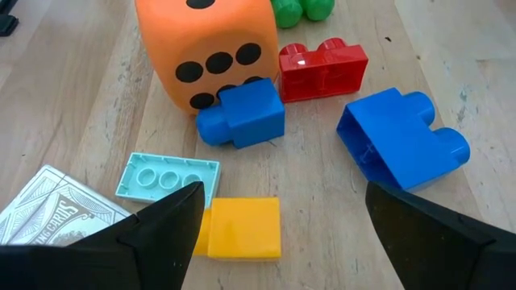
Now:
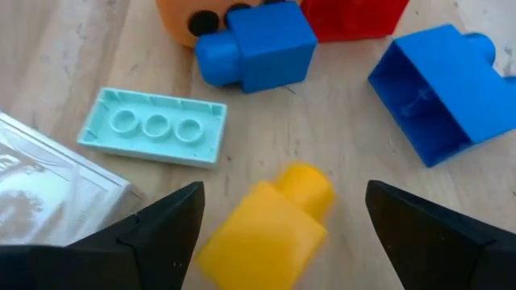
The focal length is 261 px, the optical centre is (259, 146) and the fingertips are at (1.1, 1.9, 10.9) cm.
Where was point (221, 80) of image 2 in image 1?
[216, 141]
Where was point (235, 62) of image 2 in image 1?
[225, 129]
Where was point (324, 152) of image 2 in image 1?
[297, 195]
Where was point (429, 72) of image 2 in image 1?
[372, 132]
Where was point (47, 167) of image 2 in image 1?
[95, 215]
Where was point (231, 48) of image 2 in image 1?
[222, 120]
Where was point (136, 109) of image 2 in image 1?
[155, 168]
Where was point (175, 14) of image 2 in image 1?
[181, 97]
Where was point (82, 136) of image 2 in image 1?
[118, 190]
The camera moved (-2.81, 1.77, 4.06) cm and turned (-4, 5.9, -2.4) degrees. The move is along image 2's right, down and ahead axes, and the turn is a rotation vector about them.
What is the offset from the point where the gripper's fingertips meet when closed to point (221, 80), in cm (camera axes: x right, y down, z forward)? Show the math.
In image 1: (216, 141)
Lens distortion: small
Without the rotation = (216, 141) rotated by (4, -5.9, 2.4) degrees = (188, 120)
Parallax in y = 120 − 80 = 40 px
Pixels from centre = 120 − 146 = -26 px
Depth = (focal length × move down − pixels from centre × move ahead) ÷ parallax = (261 × 1.77 − (-26) × 4.06) ÷ 40 = (461.97 − (-105.56)) ÷ 40 = 567.53 ÷ 40 = 14.2 cm
Right of the camera = (x − centre x) × depth ÷ focal length = (221 − 259) × 14.2 ÷ 261 = -2.1 cm
Down from the camera = (y − centre y) × depth ÷ focal length = (80 − 146) × 14.2 ÷ 261 = -3.6 cm
From the fingertips = (right, down, depth) − fingertips = (-2.1, -3.6, 14.2) − (1.1, 1.9, 10.9) = (-3.2, -5.5, 3.3) cm
Is that point where the fingertips would close? no
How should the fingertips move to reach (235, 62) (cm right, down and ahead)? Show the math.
In image 1: (225, 129)
Lens distortion: small
Without the rotation = (225, 129) rotated by (4, -5.9, 2.4) degrees = (198, 108)
Parallax in y = 108 − 62 = 46 px
Pixels from centre = 108 − 146 = -38 px
Depth = (focal length × move down − pixels from centre × move ahead) ÷ parallax = (261 × 1.77 − (-38) × 4.06) ÷ 46 = (461.97 − (-154.28)) ÷ 46 = 616.25 ÷ 46 = 13.4 cm
Right of the camera = (x − centre x) × depth ÷ focal length = (235 − 259) × 13.4 ÷ 261 = -1.2 cm
Down from the camera = (y − centre y) × depth ÷ focal length = (62 − 146) × 13.4 ÷ 261 = -4.3 cm
From the fingertips = (right, down, depth) − fingertips = (-1.2, -4.3, 13.4) − (1.1, 1.9, 10.9) = (-2.3, -6.2, 2.5) cm
Is that point where the fingertips would close? no
